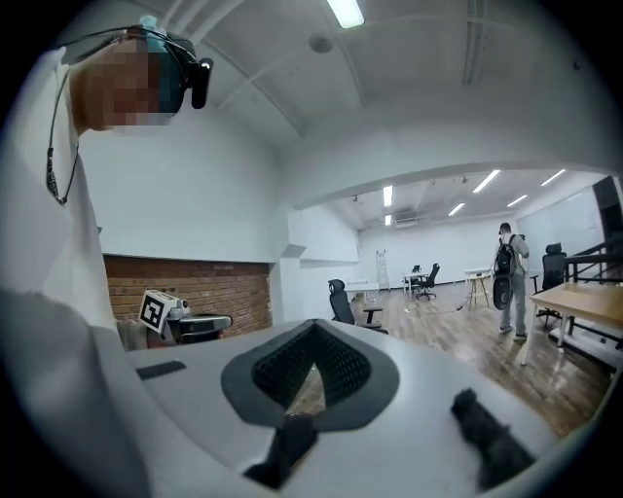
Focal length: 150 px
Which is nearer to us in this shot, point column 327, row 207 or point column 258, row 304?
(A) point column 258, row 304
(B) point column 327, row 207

(A)

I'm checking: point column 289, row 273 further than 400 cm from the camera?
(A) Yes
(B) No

(B)

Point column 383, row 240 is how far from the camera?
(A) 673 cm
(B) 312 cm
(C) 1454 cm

(A)

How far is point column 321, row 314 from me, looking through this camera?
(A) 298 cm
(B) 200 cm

(A)

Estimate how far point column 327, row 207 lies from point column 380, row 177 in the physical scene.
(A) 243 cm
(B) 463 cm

(A)

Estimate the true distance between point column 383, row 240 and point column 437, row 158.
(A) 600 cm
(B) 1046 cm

(A)

